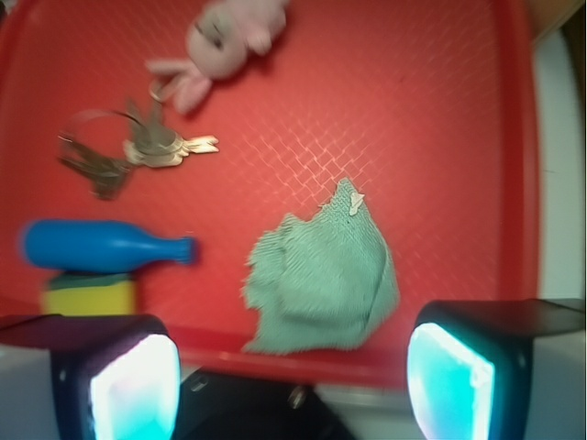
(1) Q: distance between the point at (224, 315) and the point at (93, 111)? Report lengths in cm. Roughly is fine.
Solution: 17
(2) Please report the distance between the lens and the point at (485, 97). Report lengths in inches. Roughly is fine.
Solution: 8
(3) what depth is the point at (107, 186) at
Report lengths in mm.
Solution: 204
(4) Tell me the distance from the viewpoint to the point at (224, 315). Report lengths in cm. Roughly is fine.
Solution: 20
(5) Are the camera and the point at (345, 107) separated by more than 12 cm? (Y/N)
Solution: Y.
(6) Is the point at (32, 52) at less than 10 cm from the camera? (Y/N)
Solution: N.
